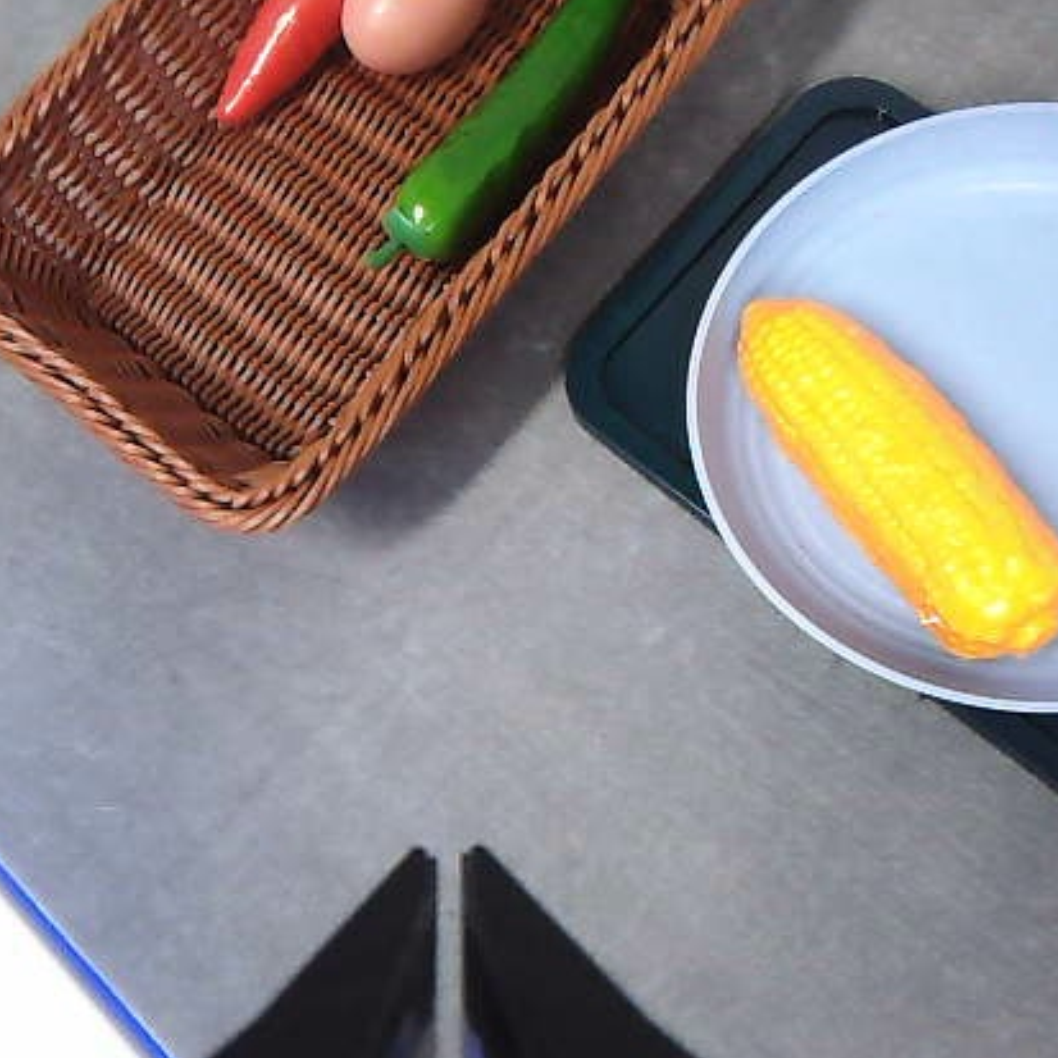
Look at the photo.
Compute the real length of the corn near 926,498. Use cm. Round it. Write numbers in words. Fourteen centimetres
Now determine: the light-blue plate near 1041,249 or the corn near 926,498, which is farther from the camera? The light-blue plate
